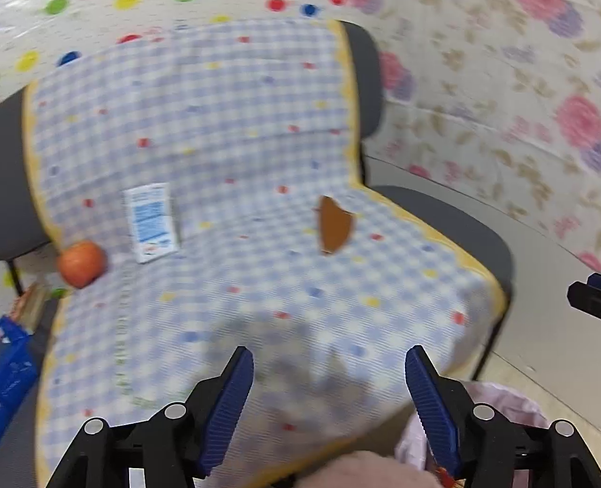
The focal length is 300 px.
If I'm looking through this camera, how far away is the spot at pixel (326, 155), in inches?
21.5 inches.
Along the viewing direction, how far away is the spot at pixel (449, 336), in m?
0.272 metres.
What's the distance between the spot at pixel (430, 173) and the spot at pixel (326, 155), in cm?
33.3 centimetres.
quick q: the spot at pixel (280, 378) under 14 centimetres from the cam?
No.
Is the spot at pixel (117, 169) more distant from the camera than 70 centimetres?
No.
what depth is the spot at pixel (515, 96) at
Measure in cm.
44.6 centimetres.
